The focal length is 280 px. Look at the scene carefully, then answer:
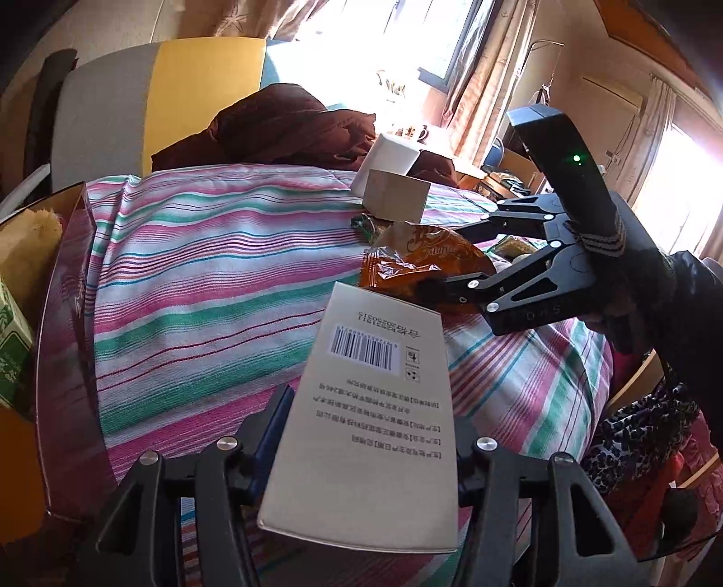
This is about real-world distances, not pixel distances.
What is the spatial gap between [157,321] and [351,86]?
4.058 feet

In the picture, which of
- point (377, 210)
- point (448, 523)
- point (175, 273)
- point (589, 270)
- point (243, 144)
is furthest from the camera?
point (243, 144)

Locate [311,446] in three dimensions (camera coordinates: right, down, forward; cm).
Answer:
(-1.2, 3.5, 6.8)

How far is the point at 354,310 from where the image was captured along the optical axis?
0.109m

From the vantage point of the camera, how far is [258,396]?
0.122 metres

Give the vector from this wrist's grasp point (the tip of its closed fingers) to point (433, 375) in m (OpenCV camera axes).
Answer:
(0.028, -0.014, -0.036)

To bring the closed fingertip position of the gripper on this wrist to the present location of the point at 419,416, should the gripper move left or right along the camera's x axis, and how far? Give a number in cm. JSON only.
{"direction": "right", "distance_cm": 2.0}

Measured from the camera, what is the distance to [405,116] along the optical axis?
3.703 ft

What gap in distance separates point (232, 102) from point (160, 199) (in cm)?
71.3

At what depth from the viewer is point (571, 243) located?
12.7cm

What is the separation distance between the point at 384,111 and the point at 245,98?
960 mm

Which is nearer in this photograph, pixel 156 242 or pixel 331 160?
pixel 156 242

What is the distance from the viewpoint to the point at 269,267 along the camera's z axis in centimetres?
19.8

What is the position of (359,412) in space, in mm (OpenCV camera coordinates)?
(1, 29, 78)

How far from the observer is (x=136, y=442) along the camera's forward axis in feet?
0.271

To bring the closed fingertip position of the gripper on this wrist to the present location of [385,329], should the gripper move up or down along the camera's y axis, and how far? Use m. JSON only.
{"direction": "up", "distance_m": 0.029}

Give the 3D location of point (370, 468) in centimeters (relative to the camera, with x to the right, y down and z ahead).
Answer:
(0.4, 4.1, 6.6)

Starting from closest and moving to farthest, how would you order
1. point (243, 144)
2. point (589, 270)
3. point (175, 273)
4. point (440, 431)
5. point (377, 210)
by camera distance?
point (440, 431), point (589, 270), point (175, 273), point (377, 210), point (243, 144)

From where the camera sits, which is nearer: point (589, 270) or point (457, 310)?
point (589, 270)

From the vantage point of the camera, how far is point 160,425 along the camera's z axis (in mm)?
93

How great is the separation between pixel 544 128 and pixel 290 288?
0.584 feet

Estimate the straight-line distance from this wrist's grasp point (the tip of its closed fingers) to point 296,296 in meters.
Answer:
0.080

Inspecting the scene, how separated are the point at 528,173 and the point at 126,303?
2437 millimetres

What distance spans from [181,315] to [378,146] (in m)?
0.299

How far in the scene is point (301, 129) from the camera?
13.88 inches

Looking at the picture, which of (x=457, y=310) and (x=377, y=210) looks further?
(x=377, y=210)

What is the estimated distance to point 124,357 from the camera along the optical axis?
107 mm
